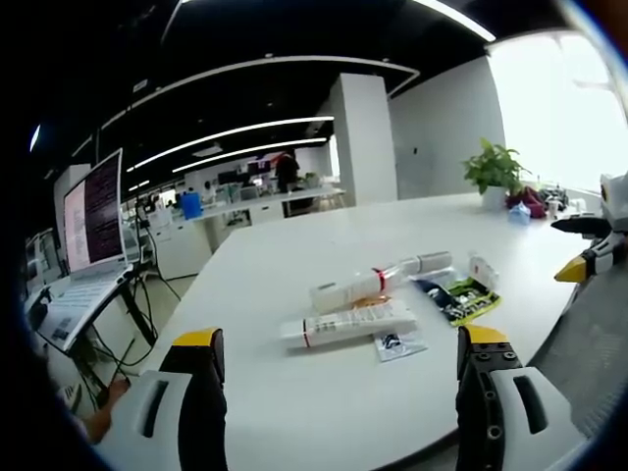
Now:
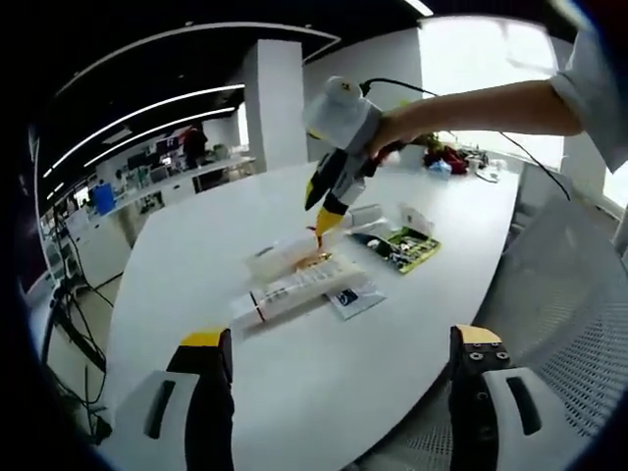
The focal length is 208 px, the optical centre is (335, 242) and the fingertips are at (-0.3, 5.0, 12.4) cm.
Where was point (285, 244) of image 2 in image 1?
[348, 282]
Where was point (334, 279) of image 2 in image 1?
[383, 322]
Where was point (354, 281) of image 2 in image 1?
[402, 327]
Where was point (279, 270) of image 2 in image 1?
[337, 305]
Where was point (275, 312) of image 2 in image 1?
[320, 341]
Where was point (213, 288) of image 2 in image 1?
[274, 309]
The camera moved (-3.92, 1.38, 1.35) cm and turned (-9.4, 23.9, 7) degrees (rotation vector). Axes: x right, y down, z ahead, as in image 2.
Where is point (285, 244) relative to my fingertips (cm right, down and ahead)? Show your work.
Same point in image 1: (348, 282)
Lens distortion: too large to triangulate
Depth by eye ≈ 31.9 cm
Right of the camera ≈ -7.8 cm
Down from the camera ≈ 0.4 cm
Offset = (right, down, depth) - fingertips = (-7.8, 0.4, 31.9) - (-0.3, 5.0, 12.4) = (-7.5, -4.6, 19.5) cm
Would the fingertips close on that exact spot? no
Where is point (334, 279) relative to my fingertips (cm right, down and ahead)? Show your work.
Same point in image 1: (383, 322)
Lens distortion: too large to triangulate
Depth by eye ≈ 26.7 cm
Right of the camera = (x - centre x) · depth / focal length = (334 - 335) · 26.7 / 208 = -0.1 cm
Down from the camera = (y - centre y) · depth / focal length = (279 - 242) · 26.7 / 208 = 4.7 cm
Offset = (right, down, depth) - fingertips = (-0.1, 4.7, 26.7) - (-0.3, 5.0, 12.4) = (0.2, -0.3, 14.3) cm
Would the fingertips close on that exact spot? no
